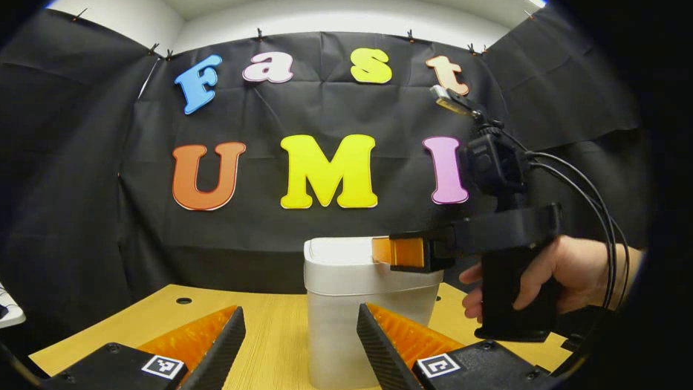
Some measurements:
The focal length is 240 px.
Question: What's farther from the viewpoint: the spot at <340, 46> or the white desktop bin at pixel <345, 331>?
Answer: The spot at <340, 46>

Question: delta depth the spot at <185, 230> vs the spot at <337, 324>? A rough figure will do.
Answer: Roughly 44 centimetres

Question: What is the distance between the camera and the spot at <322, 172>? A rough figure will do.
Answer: Roughly 80 centimetres

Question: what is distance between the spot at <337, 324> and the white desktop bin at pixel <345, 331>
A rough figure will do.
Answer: Roughly 2 centimetres

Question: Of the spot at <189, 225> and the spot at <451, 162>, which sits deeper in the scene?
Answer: The spot at <451, 162>

